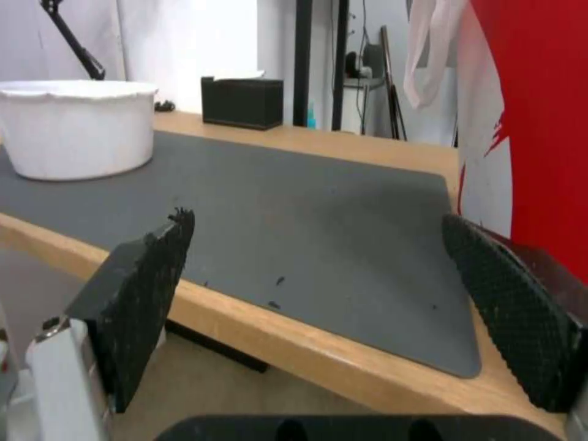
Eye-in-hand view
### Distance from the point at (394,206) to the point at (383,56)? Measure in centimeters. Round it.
~255 centimeters.

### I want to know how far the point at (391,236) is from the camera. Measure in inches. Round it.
~14 inches.

